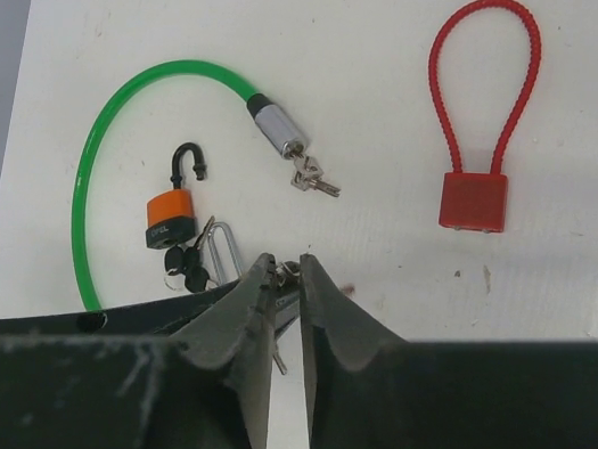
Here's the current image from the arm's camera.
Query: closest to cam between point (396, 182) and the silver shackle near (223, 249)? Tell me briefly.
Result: Point (396, 182) is closest.
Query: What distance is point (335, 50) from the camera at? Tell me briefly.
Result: It's roughly 0.317 m from the lens.
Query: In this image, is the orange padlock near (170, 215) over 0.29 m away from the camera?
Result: Yes
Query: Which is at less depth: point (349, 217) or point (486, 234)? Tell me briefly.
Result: Point (486, 234).
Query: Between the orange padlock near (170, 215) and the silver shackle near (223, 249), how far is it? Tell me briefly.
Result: About 0.054 m.
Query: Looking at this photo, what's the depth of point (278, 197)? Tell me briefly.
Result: It's roughly 0.335 m from the lens.
